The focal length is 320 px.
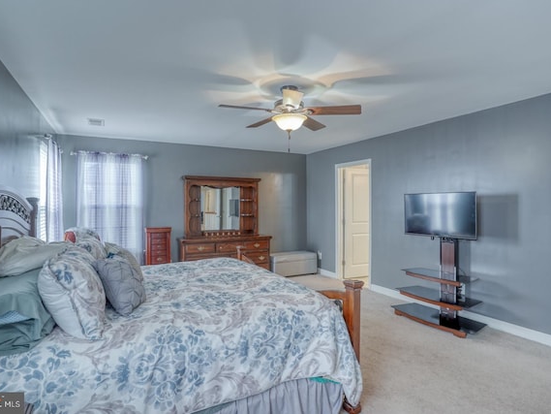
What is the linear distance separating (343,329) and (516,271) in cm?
246

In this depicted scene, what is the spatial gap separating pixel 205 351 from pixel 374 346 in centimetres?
202

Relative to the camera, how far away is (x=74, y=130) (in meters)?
4.40

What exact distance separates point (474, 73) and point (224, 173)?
4.05 m

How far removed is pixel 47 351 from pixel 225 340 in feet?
2.72

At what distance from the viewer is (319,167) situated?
630cm

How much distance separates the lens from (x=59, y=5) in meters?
1.67

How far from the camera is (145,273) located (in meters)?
2.94

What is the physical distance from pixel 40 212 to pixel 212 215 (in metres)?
2.65

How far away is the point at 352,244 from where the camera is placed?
602 cm

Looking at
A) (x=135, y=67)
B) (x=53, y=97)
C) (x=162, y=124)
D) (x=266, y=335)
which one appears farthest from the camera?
(x=162, y=124)

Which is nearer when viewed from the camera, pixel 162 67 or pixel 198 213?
pixel 162 67

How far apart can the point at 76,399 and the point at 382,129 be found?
4395mm

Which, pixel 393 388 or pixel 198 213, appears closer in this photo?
pixel 393 388

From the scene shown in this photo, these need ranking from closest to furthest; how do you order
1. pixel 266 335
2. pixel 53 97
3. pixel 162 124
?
pixel 266 335 < pixel 53 97 < pixel 162 124

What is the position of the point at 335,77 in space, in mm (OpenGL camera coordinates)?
(485, 1052, -2623)

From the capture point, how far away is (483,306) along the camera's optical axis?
3.70 m

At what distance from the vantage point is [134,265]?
2480mm

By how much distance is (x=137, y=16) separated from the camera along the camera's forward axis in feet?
5.86

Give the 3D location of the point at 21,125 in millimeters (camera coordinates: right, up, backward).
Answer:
(-2198, 705, -2730)

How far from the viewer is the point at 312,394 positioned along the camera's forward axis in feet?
6.44

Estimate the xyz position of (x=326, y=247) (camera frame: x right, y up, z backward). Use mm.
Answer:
(973, -774, -6157)

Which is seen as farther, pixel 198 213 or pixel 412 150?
pixel 198 213
